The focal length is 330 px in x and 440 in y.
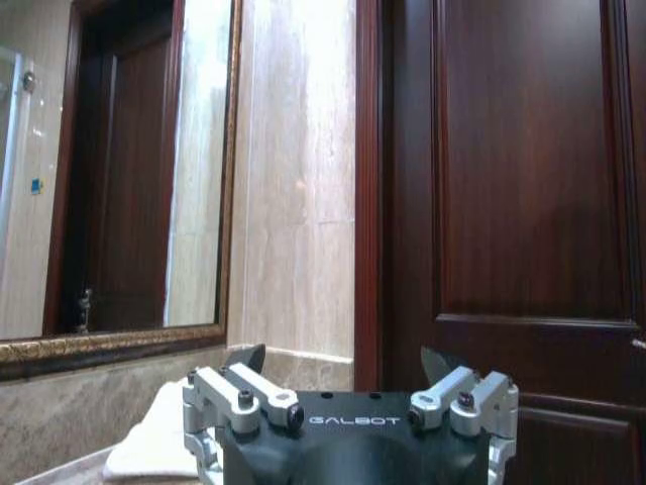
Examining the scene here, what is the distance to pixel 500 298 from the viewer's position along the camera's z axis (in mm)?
819

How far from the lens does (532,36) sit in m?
0.842

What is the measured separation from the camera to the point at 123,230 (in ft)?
4.693

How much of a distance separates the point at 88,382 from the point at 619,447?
3.559 feet

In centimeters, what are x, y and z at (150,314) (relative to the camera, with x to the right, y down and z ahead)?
(-68.7, 20.2, 129.7)

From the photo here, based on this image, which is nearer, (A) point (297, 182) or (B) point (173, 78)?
(A) point (297, 182)

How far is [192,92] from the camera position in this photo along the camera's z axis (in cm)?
121.6

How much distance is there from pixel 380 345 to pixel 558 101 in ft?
2.083

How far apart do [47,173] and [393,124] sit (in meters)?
1.597

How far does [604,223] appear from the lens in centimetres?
74.1

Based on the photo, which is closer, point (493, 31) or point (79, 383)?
point (79, 383)

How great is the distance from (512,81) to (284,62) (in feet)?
2.198

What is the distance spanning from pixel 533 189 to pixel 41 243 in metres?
1.941

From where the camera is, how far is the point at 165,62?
138.9cm

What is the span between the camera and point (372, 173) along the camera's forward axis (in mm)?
876

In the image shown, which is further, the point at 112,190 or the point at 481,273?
the point at 112,190

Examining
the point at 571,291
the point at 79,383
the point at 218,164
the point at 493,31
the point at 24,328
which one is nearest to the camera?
the point at 79,383

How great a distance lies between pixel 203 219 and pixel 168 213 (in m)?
0.171

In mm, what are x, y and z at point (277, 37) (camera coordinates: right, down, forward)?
(-157, -518, 1083)

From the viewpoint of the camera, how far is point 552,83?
31.96 inches

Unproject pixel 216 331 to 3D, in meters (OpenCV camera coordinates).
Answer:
(-0.294, 0.174, 0.893)

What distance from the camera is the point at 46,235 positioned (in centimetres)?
148.8

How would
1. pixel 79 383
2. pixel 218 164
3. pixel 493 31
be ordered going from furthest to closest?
pixel 218 164
pixel 493 31
pixel 79 383
